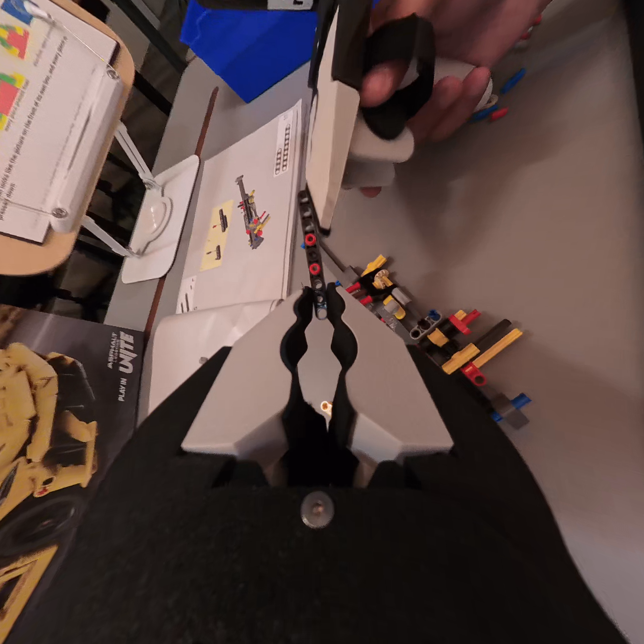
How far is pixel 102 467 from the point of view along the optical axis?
31.3 centimetres

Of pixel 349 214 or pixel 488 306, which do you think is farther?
pixel 349 214

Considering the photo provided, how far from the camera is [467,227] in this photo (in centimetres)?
19.8

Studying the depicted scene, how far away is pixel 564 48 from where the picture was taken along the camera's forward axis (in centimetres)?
19.4

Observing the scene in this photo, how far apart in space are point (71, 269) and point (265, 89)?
327.4 centimetres

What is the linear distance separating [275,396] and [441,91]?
198 millimetres

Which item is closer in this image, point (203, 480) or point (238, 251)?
point (203, 480)

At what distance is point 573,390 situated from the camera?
14.7 cm

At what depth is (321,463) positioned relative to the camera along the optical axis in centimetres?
20.7

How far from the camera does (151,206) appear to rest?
0.500m

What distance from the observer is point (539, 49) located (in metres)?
0.204

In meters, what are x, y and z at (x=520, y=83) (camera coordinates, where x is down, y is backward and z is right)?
(-0.181, -0.205, 0.150)

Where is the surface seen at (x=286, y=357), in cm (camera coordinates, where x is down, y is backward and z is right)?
(1.2, -9.2, -1.2)

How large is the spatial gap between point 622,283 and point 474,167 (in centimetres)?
12.4

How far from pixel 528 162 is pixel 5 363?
49.9 centimetres

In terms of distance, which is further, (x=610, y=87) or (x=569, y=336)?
(x=610, y=87)

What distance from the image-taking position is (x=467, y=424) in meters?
0.069

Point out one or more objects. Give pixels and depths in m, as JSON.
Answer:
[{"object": "black holed beam", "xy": [311, 251], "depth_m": 0.137}, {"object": "blue bin", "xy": [251, 45], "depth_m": 0.344}, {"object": "open instruction booklet", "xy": [244, 223], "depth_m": 0.339}]
